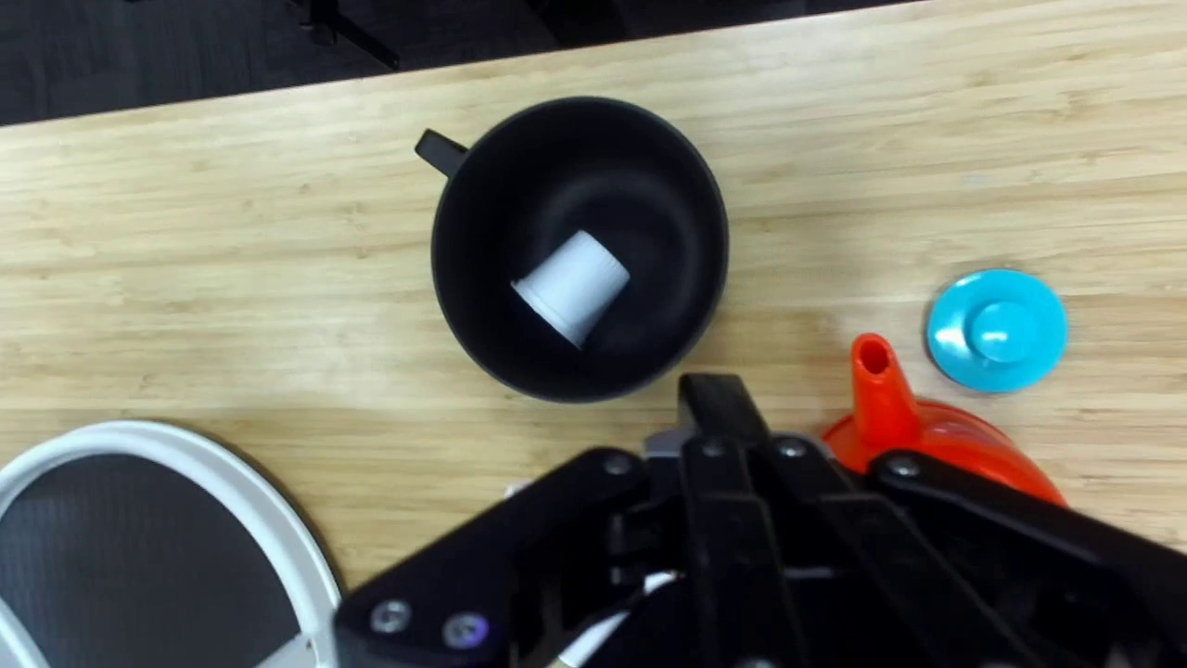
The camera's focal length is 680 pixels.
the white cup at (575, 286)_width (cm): 4.7
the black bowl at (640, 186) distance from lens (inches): 14.0
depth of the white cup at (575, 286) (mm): 332
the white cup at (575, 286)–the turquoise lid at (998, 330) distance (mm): 194
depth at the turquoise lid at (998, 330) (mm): 305
